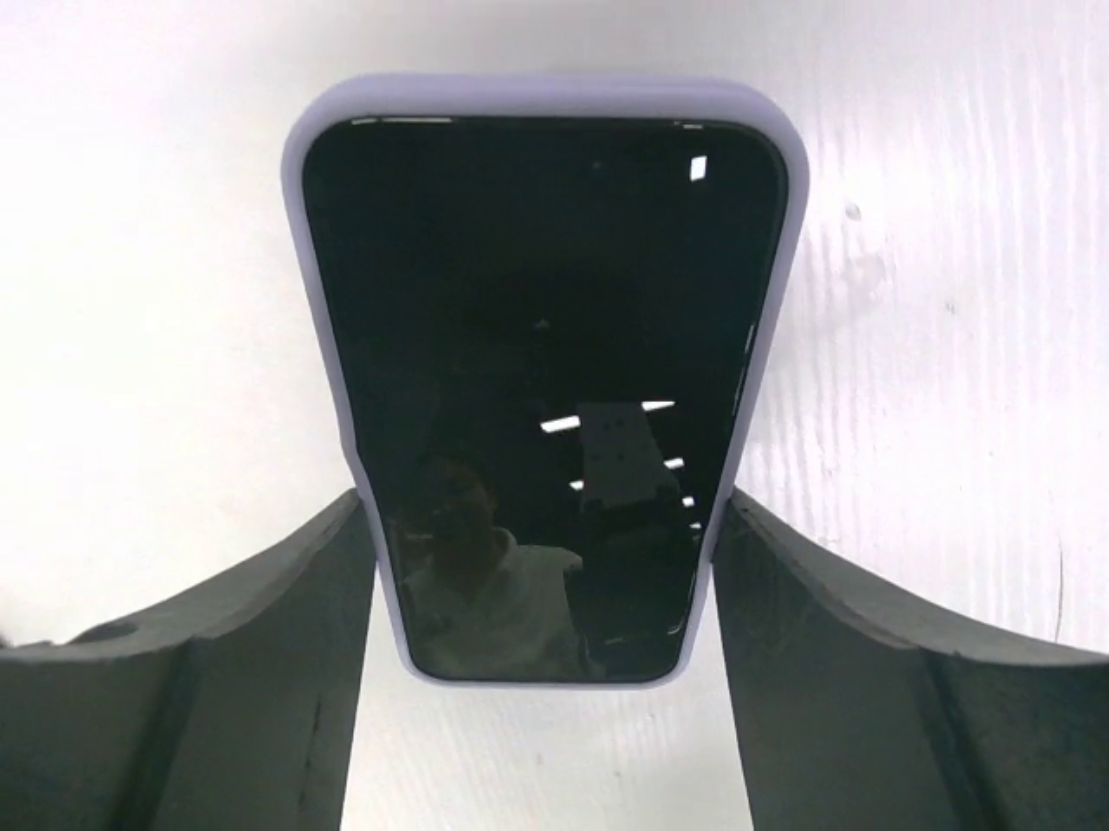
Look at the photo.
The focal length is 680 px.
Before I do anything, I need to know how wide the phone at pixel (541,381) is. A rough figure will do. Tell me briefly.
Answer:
roughly 7 cm
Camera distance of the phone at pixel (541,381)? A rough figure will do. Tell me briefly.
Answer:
Roughly 11 cm from the viewpoint.
